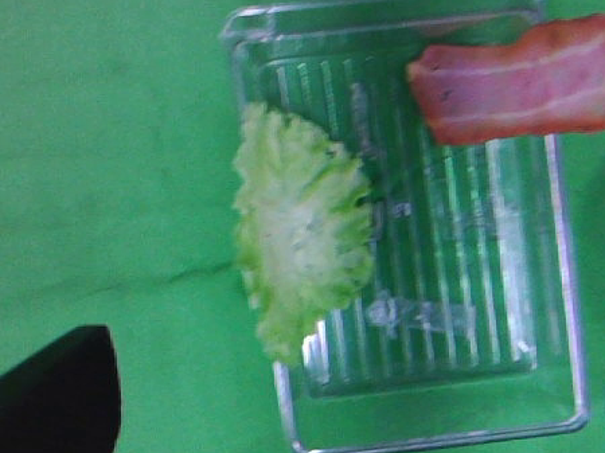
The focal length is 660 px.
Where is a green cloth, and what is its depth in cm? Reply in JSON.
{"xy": [86, 118], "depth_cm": 31.9}
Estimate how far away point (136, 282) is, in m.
0.328
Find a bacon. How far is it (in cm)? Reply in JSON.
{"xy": [558, 81], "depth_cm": 25.9}
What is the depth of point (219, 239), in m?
0.327
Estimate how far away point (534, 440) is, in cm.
34.6
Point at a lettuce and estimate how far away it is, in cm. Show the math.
Position in the image: (304, 226)
Endpoints: (300, 117), (306, 335)
Apparent span = √((306 - 300)² + (335 - 117)²) = 218 px
Physical span ≈ 10.5 cm
Distance = focal length · physical span / apparent span = 660 · 10.5 / 218 = 31.8 cm
